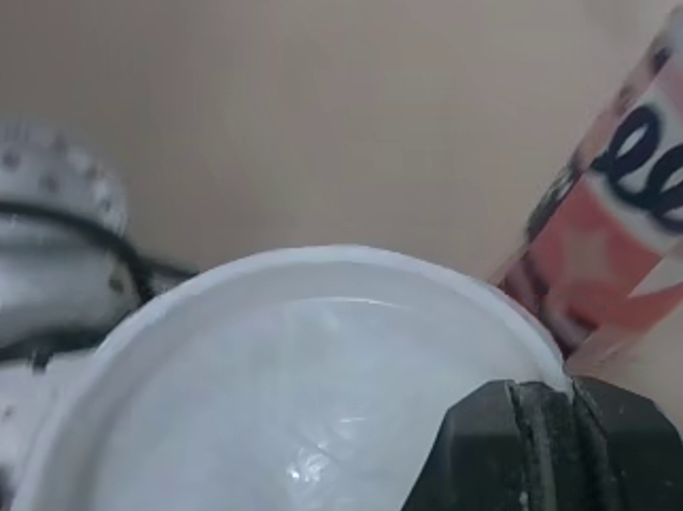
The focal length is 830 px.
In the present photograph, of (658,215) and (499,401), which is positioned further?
(658,215)

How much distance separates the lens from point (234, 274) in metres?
0.11

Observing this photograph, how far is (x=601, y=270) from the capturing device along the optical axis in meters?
0.28

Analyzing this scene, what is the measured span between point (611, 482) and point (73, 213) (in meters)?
0.20

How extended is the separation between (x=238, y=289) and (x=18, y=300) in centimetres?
13.8

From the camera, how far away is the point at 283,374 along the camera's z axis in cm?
11.0

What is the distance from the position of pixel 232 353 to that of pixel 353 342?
16mm

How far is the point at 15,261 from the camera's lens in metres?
0.23

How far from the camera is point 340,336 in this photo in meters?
0.11

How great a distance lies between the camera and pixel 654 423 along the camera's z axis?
7.8 cm

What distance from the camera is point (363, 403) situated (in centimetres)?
10.9

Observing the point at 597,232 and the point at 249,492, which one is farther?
the point at 597,232

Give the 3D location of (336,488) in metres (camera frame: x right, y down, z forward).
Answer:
(-0.001, 0.030, 0.105)

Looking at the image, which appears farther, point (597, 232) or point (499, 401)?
point (597, 232)

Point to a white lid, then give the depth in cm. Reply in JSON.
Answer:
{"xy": [251, 501], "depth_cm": 10.4}

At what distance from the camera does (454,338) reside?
11.0 cm

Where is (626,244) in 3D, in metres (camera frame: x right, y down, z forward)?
(0.093, -0.004, 0.266)
